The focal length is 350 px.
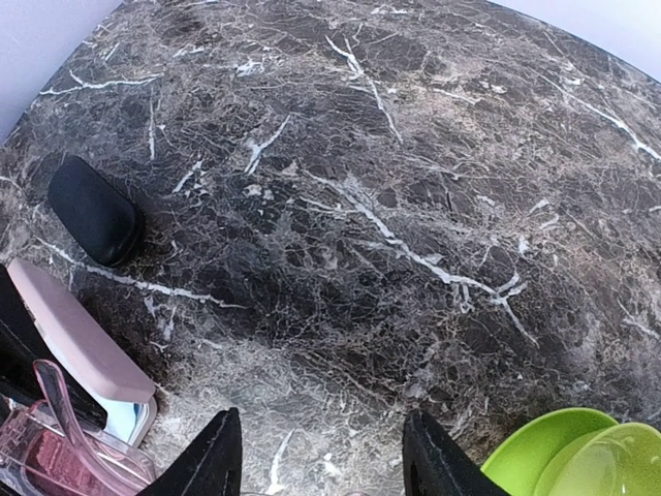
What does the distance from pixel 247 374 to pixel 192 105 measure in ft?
0.899

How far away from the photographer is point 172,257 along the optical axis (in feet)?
0.927

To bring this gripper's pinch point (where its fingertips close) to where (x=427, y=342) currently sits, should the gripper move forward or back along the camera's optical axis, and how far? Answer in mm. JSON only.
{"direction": "forward", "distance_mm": 140}

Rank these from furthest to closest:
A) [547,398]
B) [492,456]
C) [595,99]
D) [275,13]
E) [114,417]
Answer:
[275,13] > [595,99] > [114,417] > [547,398] > [492,456]

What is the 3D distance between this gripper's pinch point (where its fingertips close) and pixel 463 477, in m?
0.046

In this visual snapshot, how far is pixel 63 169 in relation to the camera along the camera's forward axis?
11.91 inches

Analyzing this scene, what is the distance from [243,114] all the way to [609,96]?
15.98 inches

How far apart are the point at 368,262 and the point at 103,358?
7.83 inches

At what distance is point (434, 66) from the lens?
31.5 cm

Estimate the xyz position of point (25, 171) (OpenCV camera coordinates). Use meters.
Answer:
(-0.408, -0.107, 0.363)

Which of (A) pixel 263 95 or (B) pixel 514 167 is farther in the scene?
(A) pixel 263 95

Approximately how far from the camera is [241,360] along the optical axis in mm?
247

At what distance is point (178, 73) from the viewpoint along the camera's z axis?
364 millimetres

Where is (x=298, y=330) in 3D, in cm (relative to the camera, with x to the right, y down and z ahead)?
(-1.6, 5.8, 24.9)

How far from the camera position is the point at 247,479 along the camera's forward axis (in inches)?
8.51

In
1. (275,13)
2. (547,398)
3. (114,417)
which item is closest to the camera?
(547,398)

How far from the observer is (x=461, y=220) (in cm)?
25.9

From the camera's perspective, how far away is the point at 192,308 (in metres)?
0.265

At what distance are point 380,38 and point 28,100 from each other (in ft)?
1.860

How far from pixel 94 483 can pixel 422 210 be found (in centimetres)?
26.3

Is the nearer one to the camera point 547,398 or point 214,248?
point 547,398

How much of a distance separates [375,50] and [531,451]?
1.274ft

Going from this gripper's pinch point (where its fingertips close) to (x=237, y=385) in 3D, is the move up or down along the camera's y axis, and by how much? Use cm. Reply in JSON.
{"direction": "down", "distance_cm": 4.8}

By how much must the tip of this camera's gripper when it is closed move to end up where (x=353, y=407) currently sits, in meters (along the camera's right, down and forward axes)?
(0.022, 0.057, 0.132)

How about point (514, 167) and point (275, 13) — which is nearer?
point (514, 167)

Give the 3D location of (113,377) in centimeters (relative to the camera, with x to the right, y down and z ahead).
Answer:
(-12.7, 7.9, 18.2)

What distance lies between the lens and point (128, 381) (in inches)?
7.76
